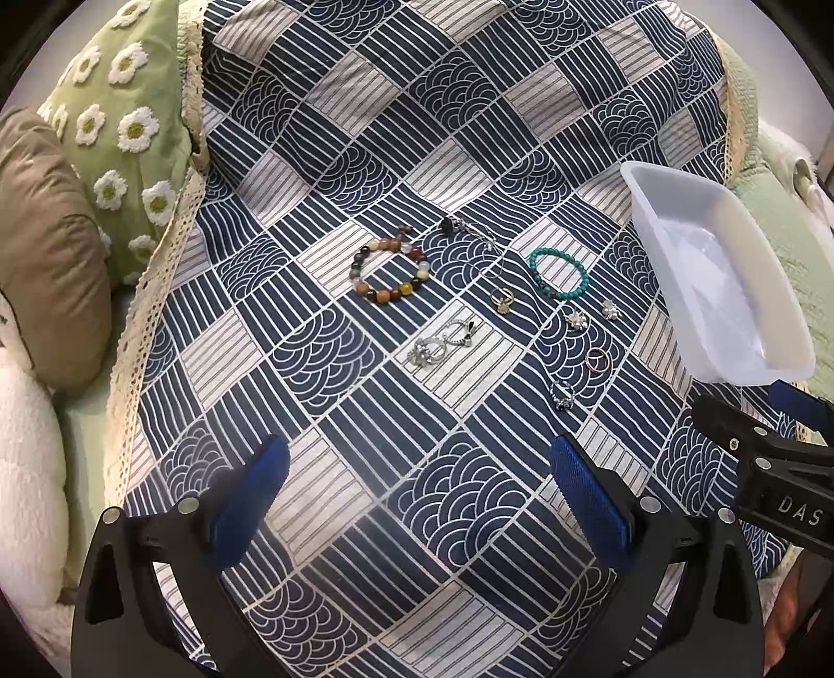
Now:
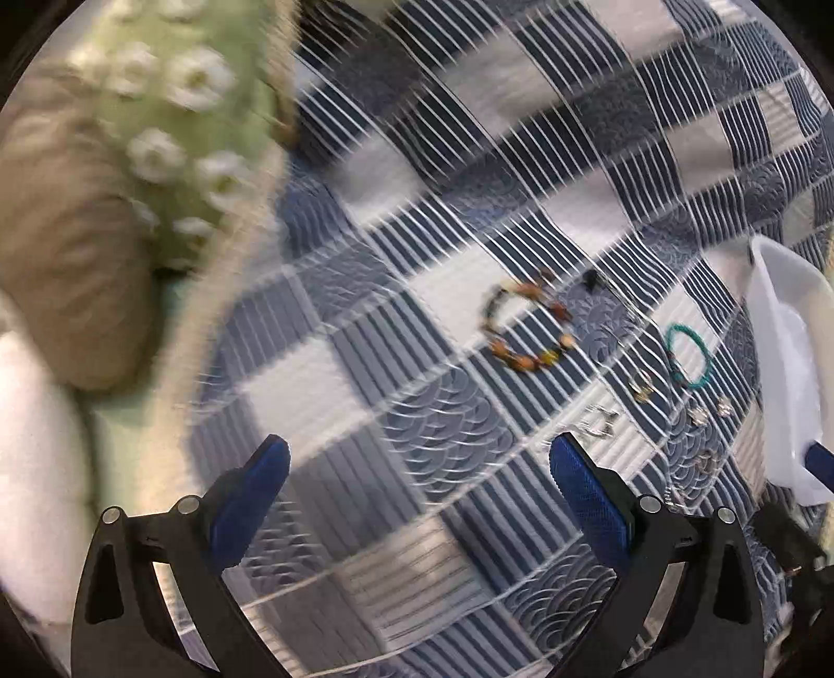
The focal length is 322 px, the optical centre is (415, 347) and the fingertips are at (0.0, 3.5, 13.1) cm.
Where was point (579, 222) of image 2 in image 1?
[437, 186]
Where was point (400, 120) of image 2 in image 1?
[283, 138]
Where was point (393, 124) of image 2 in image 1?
[279, 142]
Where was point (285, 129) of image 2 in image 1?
[201, 158]
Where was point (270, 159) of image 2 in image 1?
[191, 183]
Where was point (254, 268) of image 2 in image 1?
[181, 266]
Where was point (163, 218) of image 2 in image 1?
[117, 239]
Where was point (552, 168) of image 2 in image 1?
[408, 148]
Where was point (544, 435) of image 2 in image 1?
[404, 349]
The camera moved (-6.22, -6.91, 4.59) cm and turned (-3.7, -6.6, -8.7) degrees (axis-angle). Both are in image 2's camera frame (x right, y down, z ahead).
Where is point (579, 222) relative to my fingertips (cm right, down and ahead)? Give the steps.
Same point in image 1: (437, 186)
Lens distortion: too large to triangulate
Estimated depth ≈ 25.6 cm
Right of the camera ≈ 15.3 cm
Down from the camera ≈ -11.6 cm
Offset = (right, down, depth) - fingertips = (15.3, -11.6, 25.6) - (0.0, 3.5, 13.1) = (15.3, -15.1, 12.5) cm
Between the fingers? no
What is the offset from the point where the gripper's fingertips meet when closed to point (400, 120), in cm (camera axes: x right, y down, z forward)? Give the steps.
Same point in image 1: (283, 138)
Lens distortion: too large to triangulate
Estimated depth ≈ 22.6 cm
Right of the camera ≈ -1.3 cm
Down from the camera ≈ -19.4 cm
Offset = (right, down, depth) - fingertips = (-1.3, -19.4, 22.6) - (0.0, 3.5, 13.1) = (-1.3, -22.9, 9.5) cm
Between the fingers? no
